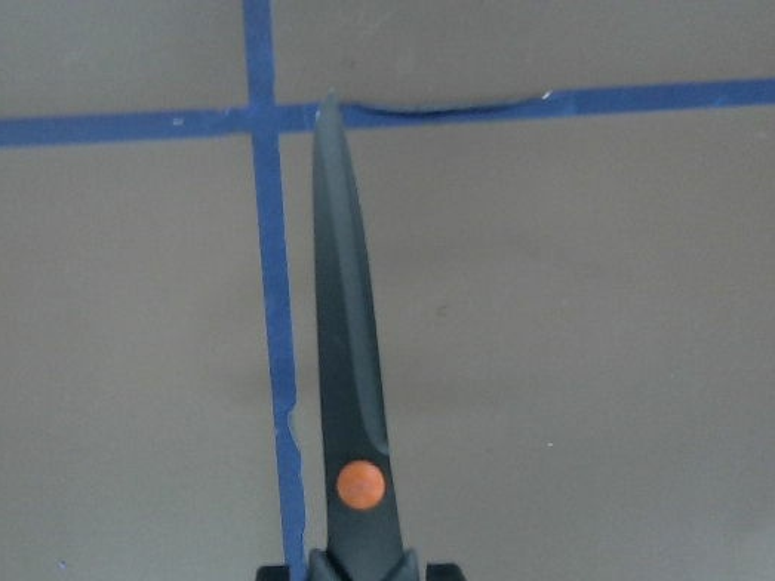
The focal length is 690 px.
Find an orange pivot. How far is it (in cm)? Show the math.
Pixel: (360, 482)
Edge pixels: (360, 461), (360, 510)
Span in pixels = 510 - 461 = 49 px
Physical span: about 1.0 cm
Distance from the camera = focal length * physical span / span in pixels = 690 * 1.0 / 49 = 14.1 cm
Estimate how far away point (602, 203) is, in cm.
27.0
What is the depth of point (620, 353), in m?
0.280
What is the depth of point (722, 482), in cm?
29.4
